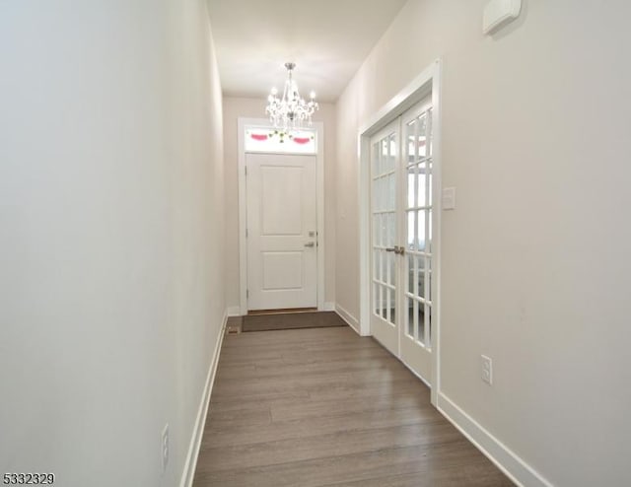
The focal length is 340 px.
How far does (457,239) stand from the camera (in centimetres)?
190

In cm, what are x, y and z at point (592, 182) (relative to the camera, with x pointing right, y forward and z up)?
(95, 116, 21)

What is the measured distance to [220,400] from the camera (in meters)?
2.20

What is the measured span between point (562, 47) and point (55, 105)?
63.4 inches

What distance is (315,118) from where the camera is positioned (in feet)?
14.7

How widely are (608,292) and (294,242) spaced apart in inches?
144

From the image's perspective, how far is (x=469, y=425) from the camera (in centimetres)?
180

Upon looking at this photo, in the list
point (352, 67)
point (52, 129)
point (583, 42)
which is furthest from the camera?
point (352, 67)

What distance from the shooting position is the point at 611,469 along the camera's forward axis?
3.69ft

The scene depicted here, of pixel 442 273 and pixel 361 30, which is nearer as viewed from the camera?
pixel 442 273

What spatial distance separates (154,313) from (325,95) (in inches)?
152

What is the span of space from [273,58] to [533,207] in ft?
9.31

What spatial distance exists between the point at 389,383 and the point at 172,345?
68.0 inches

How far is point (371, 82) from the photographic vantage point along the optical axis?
3174 millimetres

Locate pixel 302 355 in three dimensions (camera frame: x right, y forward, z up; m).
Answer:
(-0.12, 2.99, -1.00)

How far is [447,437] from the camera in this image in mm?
1821

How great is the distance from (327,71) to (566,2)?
2.63m

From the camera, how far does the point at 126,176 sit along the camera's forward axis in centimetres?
82

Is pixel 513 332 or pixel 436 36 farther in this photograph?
pixel 436 36

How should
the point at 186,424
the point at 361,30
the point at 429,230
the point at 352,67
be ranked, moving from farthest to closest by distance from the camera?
the point at 352,67
the point at 361,30
the point at 429,230
the point at 186,424

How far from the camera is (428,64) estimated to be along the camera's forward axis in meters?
2.18

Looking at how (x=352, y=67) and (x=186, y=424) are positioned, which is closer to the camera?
(x=186, y=424)

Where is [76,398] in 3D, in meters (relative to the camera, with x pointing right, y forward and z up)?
(-0.42, 0.59, -0.27)
